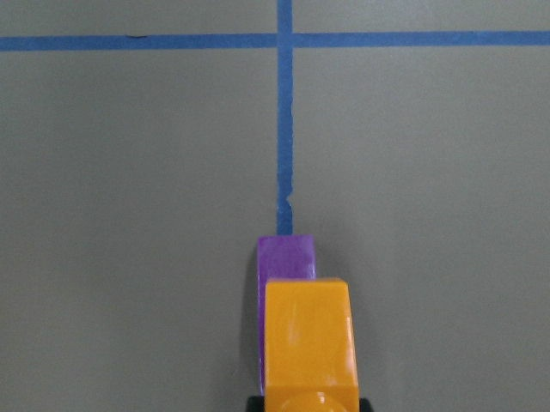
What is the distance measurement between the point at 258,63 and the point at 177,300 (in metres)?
0.156

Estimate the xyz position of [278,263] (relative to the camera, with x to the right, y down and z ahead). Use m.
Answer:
(0.002, 0.031, 0.213)

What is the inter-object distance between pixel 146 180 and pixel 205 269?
6.6cm

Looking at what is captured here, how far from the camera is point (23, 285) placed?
239 millimetres

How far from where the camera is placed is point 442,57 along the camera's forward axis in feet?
0.831

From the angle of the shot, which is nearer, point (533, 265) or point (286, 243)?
point (286, 243)

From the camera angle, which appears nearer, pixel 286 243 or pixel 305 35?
pixel 286 243

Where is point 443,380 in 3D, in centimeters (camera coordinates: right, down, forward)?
(9.7, 10.2, 22.8)

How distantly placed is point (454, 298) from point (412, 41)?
0.162 m

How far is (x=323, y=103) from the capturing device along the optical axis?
251mm

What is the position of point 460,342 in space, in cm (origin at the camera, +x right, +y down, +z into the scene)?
(10.7, 8.0, 23.1)

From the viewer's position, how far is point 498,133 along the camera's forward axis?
247mm

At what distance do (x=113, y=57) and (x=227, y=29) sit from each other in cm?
7.5

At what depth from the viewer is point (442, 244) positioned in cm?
23.9

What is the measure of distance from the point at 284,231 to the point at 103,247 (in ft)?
0.361

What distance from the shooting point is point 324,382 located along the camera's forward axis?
0.148m

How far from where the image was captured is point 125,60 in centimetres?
25.6

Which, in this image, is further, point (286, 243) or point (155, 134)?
point (155, 134)

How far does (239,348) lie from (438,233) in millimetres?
137

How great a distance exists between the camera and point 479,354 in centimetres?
23.0

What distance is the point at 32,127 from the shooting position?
0.252 metres
